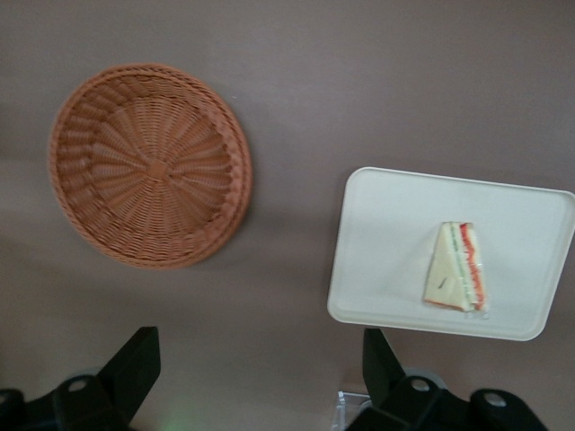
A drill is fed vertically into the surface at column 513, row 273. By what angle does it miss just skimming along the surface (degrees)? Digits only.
90
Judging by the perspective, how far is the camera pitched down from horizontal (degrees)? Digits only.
78
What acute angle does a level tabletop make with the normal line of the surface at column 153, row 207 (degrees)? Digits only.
88
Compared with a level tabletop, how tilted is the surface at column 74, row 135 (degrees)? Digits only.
58
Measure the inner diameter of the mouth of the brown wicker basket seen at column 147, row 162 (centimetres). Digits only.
27.4
